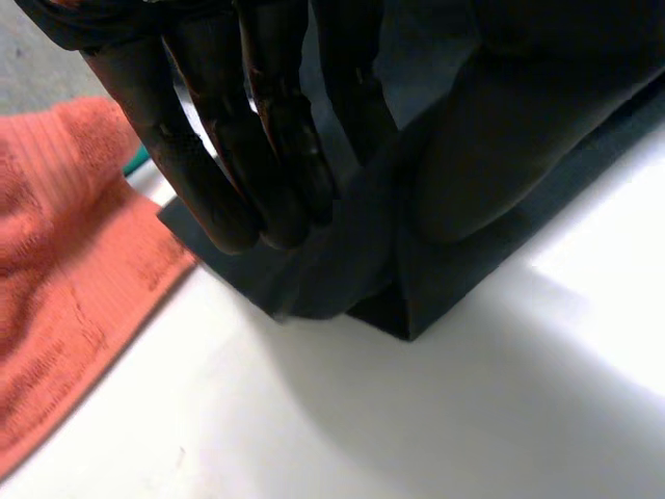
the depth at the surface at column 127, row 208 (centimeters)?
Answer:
27.0 cm from the camera.
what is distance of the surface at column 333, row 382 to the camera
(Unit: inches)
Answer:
It's about 5.2 in away.
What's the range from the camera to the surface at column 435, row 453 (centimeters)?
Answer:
About 10.8 cm.
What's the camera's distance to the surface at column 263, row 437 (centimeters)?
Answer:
Roughly 13.2 cm from the viewpoint.
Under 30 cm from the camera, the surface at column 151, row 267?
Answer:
Yes.
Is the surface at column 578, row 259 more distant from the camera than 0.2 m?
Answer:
No.
